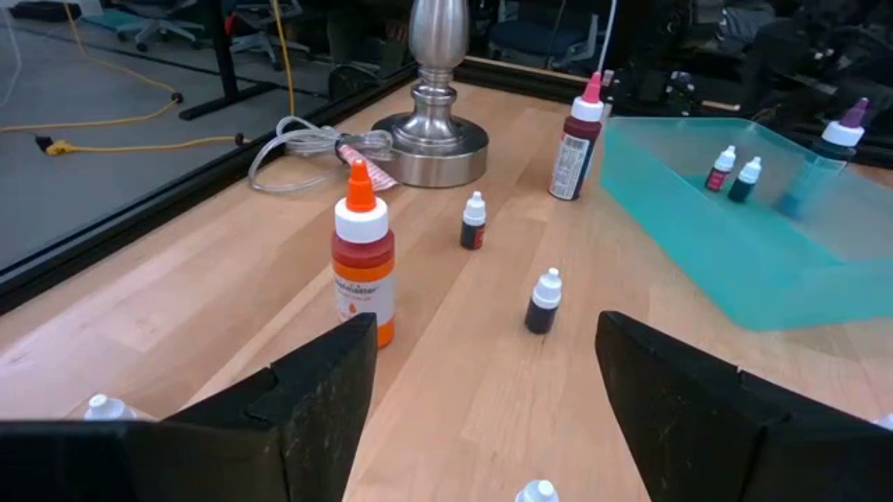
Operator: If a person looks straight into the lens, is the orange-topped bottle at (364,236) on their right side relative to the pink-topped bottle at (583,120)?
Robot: yes
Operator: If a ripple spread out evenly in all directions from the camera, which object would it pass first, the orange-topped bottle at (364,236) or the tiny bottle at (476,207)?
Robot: the orange-topped bottle
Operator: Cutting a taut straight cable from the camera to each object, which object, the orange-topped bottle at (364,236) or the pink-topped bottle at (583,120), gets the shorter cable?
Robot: the orange-topped bottle
